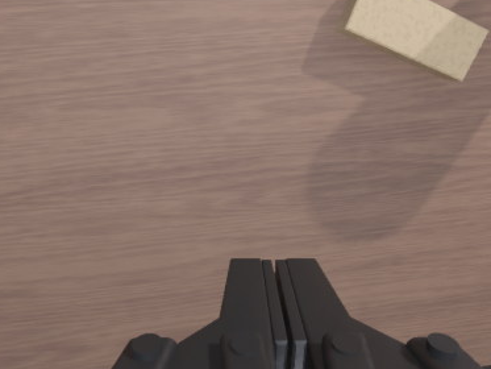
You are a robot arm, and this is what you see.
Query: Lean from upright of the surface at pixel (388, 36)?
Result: 90 deg.
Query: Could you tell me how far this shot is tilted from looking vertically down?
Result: 20 deg.
